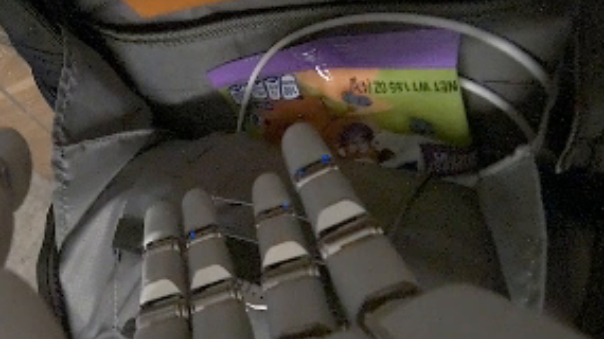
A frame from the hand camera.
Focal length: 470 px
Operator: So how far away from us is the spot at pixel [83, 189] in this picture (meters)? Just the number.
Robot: 0.282
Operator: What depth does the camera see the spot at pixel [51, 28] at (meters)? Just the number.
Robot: 0.259
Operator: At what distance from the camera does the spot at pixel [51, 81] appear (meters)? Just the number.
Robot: 0.301
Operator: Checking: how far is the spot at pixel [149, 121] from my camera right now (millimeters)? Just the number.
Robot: 333
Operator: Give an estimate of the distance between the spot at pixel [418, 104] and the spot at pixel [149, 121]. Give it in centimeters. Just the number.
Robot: 17.6
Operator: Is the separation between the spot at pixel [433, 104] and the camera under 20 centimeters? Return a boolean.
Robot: false
